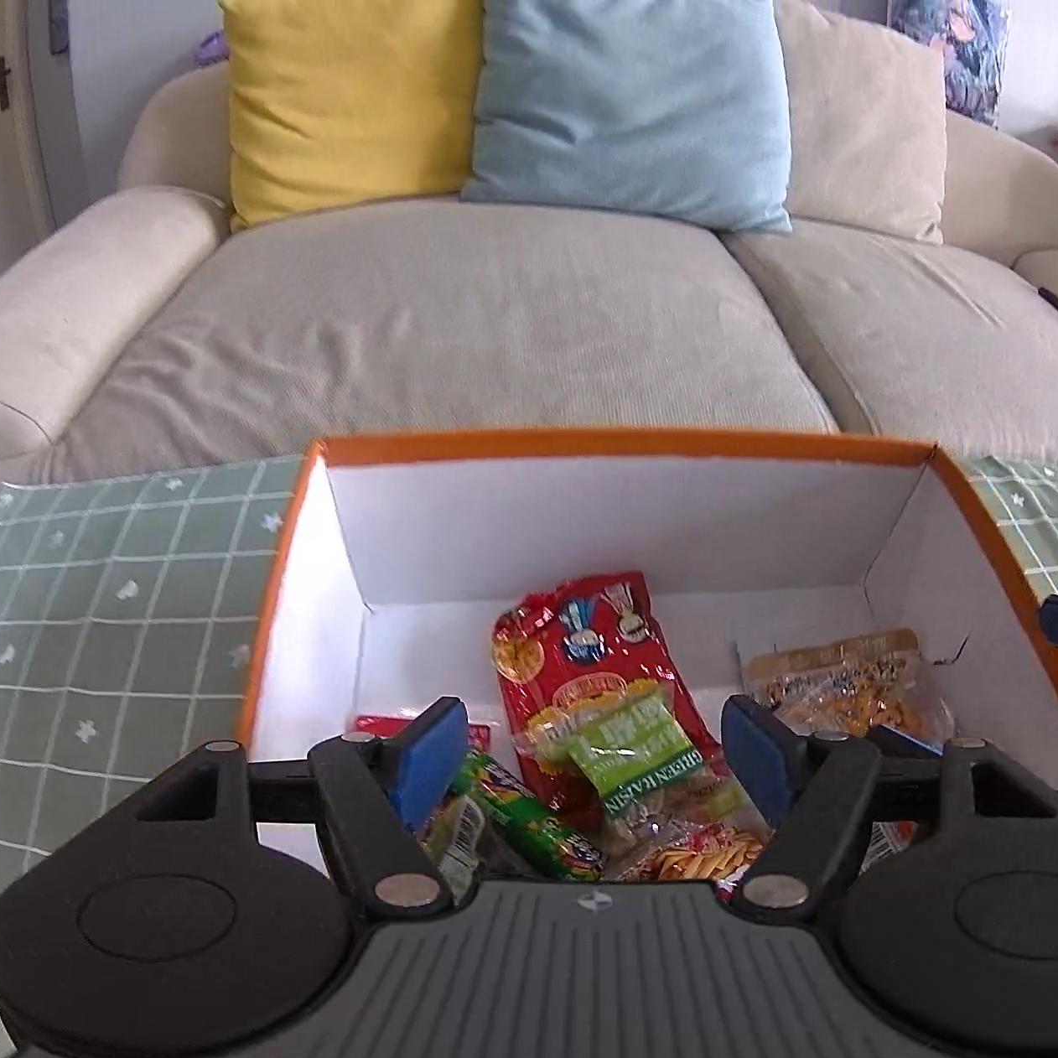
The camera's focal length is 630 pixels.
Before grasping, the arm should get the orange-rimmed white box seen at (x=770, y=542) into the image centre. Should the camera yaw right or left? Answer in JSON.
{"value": "right"}
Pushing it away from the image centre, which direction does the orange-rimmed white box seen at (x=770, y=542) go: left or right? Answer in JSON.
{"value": "right"}
